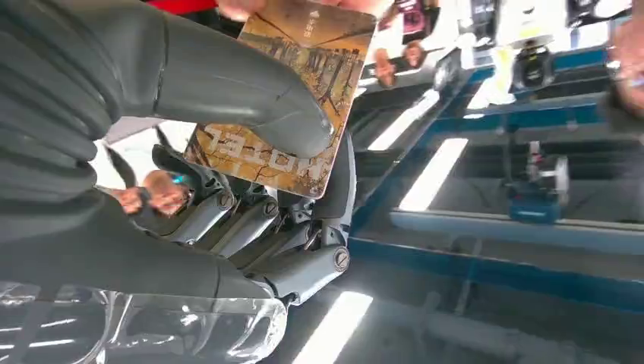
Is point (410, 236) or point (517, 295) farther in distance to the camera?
point (410, 236)

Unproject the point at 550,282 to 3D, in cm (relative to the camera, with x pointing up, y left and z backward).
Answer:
(-57.7, -133.5, -190.6)

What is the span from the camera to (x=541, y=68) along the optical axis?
1.836m

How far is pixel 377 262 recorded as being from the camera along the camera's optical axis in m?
2.690

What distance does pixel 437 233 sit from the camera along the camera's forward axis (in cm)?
274.7

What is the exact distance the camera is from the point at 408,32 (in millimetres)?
3373

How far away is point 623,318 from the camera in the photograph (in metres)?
1.755

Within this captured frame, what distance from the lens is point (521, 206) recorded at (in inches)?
81.74

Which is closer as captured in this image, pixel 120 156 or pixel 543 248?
pixel 120 156

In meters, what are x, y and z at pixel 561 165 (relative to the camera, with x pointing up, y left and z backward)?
(0.113, -1.429, -1.950)

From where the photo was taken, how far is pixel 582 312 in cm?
184.9

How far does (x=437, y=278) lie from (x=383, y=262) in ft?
1.433

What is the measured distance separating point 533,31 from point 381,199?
201.6cm

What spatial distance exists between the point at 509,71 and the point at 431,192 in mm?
1497

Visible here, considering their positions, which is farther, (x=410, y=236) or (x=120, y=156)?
(x=410, y=236)

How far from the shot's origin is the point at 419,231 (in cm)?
284.7

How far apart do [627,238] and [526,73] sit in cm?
118.1
